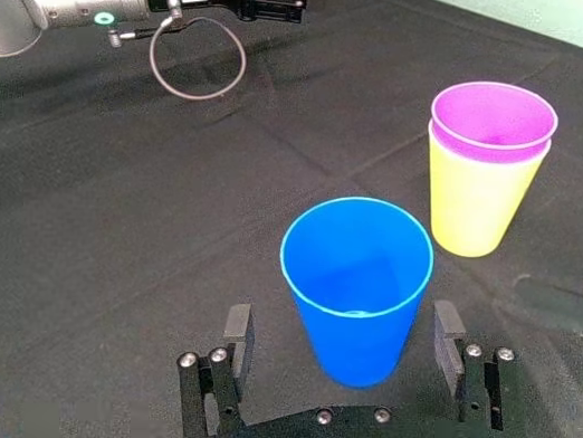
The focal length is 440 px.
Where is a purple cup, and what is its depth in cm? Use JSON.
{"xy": [494, 120], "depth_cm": 26.5}
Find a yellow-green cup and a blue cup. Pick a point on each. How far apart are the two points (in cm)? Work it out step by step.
Yellow-green cup: at (476, 207), depth ~ 24.5 cm
Blue cup: at (356, 283), depth ~ 24.0 cm
Difference in the image plane ~ 7.9 cm
Depth difference = 24.5 - 24.0 = 0.5 cm
Total distance = sqrt(difference in the image plane**2 + depth difference**2) = sqrt(7.9**2 + 0.5**2) = 7.9 cm
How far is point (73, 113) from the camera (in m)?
0.450
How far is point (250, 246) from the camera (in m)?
0.298
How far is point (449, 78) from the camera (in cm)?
45.2
